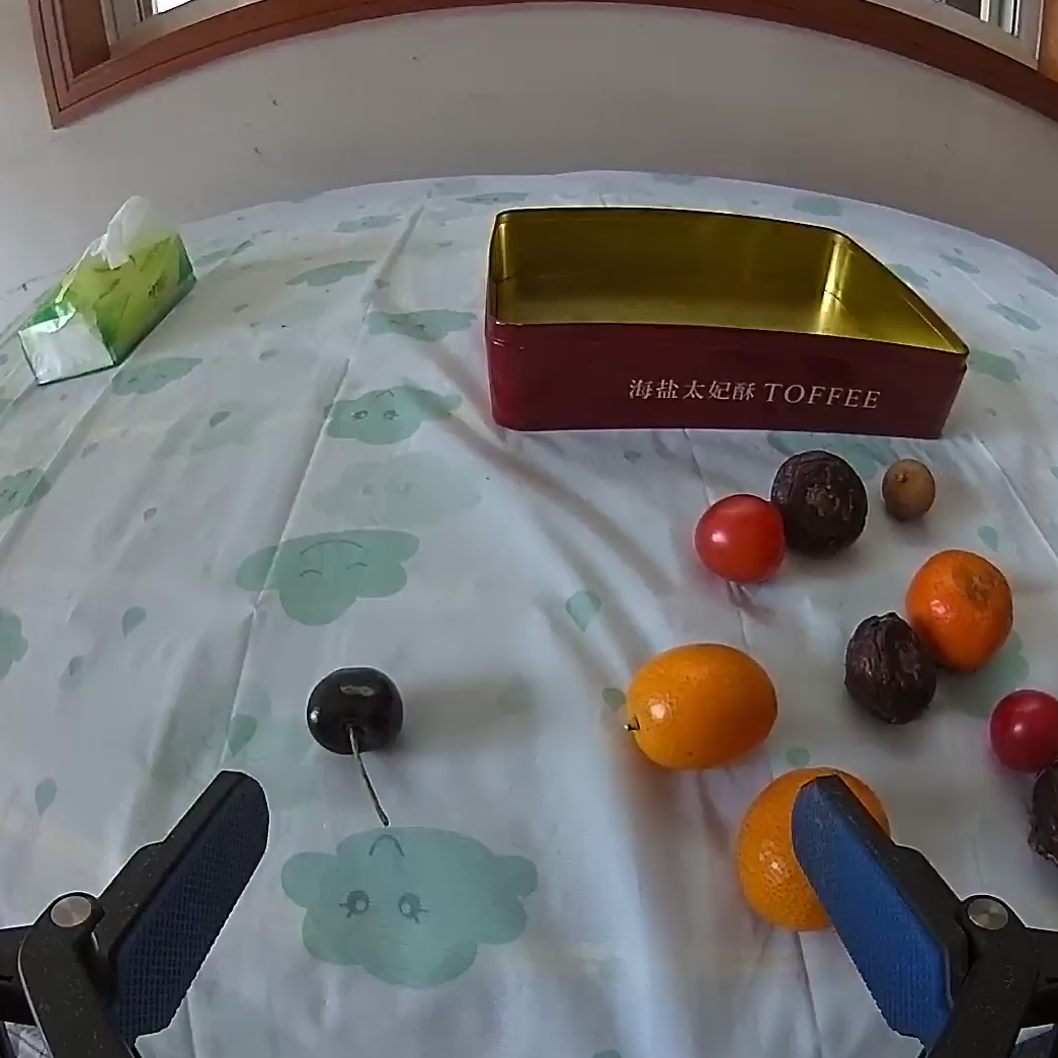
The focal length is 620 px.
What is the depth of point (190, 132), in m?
0.585
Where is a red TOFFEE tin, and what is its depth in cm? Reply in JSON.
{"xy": [617, 296], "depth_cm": 35.7}
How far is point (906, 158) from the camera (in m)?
0.569
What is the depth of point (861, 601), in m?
0.205
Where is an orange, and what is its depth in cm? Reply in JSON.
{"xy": [702, 703], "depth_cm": 15.2}
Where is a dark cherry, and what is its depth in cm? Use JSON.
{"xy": [352, 698], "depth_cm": 16.6}
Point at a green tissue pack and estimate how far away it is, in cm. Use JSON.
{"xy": [121, 287], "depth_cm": 34.4}
